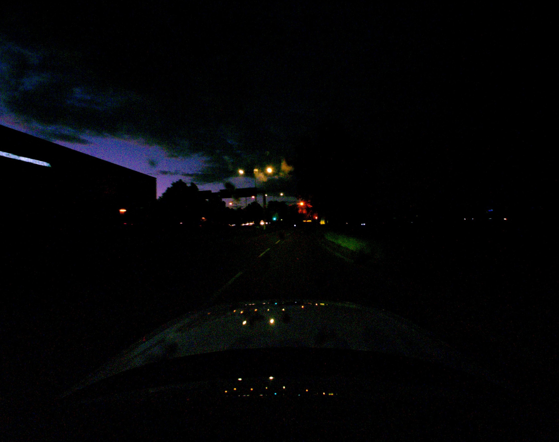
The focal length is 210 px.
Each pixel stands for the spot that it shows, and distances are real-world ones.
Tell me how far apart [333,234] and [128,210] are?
187 feet

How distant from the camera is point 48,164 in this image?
1351 inches

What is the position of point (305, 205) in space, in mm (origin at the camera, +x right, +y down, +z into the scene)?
(3512, -2270, 33241)

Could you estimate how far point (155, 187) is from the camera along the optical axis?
6167 centimetres

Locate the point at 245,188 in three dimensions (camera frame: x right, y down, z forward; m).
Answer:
(-6.98, -5.60, 38.14)

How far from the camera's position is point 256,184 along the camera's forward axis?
91.0 feet

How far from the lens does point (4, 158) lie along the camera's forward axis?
2911 cm

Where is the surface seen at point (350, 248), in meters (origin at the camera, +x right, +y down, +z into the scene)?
(3.03, 1.27, 9.40)

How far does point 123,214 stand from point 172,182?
16848 mm

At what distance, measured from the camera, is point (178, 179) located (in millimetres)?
57901

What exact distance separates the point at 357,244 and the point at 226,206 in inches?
2691

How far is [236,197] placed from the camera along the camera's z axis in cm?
3820

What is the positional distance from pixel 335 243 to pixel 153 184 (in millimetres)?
64663

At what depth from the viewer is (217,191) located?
123ft

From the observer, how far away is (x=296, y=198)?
34.2m

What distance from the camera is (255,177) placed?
27.8m
